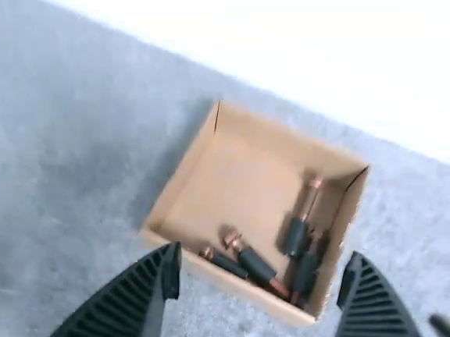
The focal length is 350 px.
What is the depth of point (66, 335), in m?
0.080
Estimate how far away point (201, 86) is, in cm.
41.0
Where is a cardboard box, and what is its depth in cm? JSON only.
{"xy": [241, 175], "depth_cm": 36.3}
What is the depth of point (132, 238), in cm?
33.3
